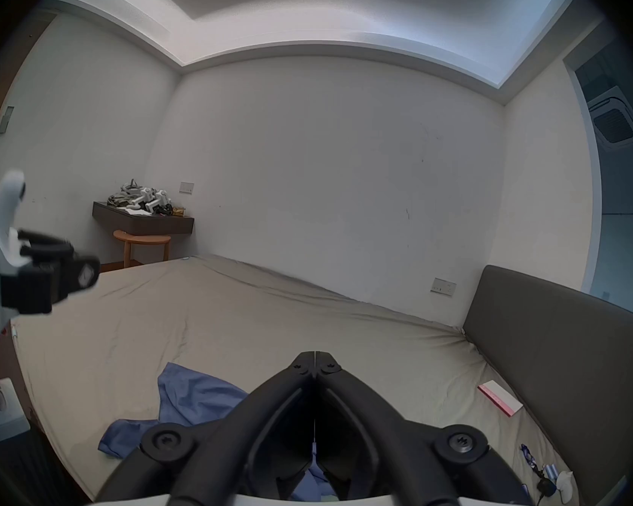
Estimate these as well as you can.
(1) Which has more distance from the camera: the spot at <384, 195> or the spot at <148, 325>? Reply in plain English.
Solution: As for the spot at <148, 325> and the spot at <384, 195>, the farther away is the spot at <384, 195>.
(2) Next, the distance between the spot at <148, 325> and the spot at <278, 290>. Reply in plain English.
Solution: As the crow flies, the spot at <148, 325> to the spot at <278, 290> is 0.75 meters.
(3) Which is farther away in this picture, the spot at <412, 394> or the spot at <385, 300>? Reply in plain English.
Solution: Between the spot at <412, 394> and the spot at <385, 300>, the greater distance from the camera belongs to the spot at <385, 300>.
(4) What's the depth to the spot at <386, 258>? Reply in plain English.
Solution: The image puts the spot at <386, 258> at a depth of 1.35 meters.
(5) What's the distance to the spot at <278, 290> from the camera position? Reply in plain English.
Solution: From the viewpoint of this photo, the spot at <278, 290> is 1.20 meters away.
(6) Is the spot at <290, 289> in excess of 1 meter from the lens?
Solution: Yes.
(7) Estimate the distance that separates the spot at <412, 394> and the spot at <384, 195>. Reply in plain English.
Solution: The direct distance between the spot at <412, 394> and the spot at <384, 195> works out to 1.15 meters.
